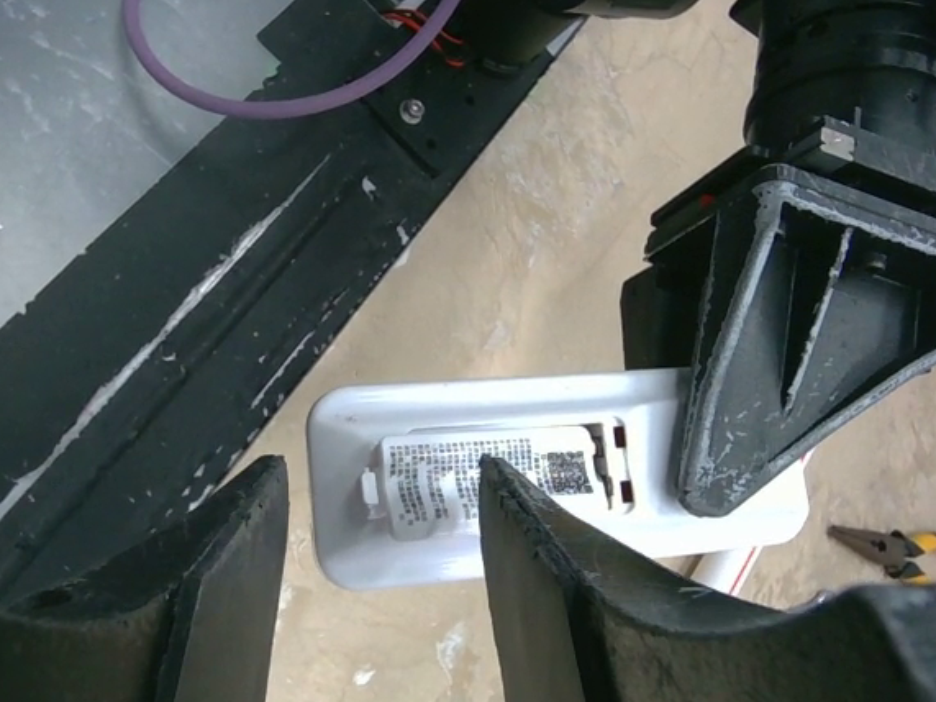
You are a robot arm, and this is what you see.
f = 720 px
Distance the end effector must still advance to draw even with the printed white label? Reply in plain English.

The forward offset of the printed white label from the gripper's fingertips along the tool axis is 9 millimetres.

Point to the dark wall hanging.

No dark wall hanging in view, so I can't say.

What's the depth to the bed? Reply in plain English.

This image doesn't seem to have a bed in it.

